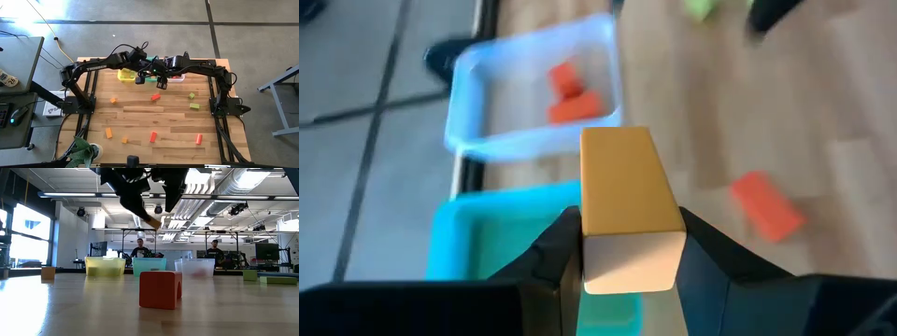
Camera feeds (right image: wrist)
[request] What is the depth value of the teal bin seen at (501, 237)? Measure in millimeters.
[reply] 328
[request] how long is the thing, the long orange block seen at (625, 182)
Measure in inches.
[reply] 2.6
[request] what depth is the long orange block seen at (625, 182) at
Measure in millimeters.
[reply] 102
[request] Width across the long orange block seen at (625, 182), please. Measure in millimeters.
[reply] 29
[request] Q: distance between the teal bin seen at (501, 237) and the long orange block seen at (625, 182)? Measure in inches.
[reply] 10.4
